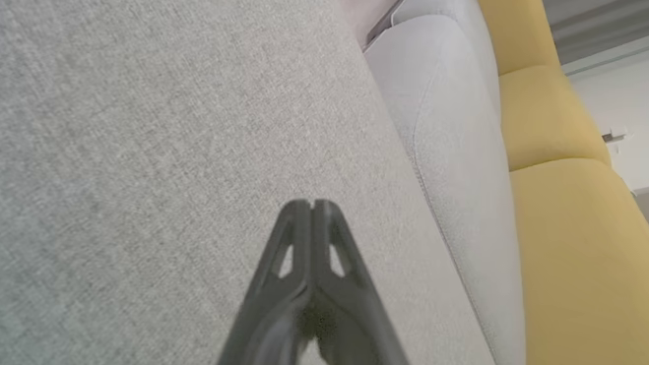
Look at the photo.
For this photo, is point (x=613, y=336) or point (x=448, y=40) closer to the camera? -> point (x=613, y=336)
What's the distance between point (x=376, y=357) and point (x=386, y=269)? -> 0.226 metres
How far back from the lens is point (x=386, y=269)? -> 0.289 metres
